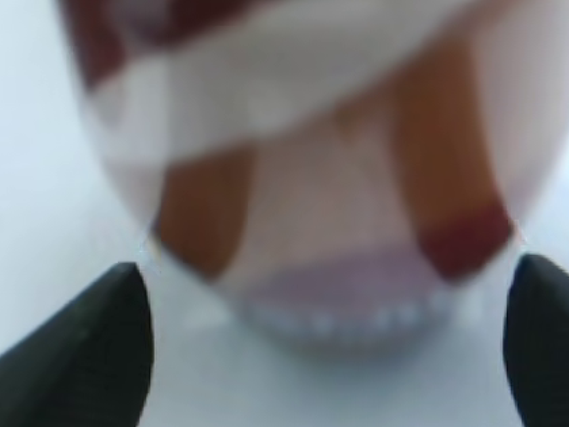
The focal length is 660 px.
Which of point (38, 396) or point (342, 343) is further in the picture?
point (342, 343)

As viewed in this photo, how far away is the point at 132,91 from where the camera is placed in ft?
0.496

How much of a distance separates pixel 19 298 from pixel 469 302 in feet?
0.300

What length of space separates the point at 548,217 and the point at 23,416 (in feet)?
0.338

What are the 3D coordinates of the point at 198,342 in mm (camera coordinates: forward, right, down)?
(137, -17, 26)

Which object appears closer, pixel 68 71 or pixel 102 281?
pixel 102 281

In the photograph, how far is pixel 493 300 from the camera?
132 mm

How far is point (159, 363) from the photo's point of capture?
0.449 feet

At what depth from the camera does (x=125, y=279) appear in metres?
0.112

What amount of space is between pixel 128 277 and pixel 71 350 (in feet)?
0.071

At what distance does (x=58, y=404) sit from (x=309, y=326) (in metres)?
0.057

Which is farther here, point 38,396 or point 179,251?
point 179,251

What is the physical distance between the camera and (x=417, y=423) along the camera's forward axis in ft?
0.419

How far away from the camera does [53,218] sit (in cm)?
14.7

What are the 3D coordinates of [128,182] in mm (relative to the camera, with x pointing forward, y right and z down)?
(148, -34, -7)

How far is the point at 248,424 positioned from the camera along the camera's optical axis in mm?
131

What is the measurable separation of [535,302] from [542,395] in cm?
1.4

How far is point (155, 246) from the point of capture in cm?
14.4

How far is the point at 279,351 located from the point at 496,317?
0.044 metres

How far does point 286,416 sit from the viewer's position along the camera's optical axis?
131 mm

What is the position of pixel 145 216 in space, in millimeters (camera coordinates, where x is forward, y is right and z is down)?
(146, -30, 0)
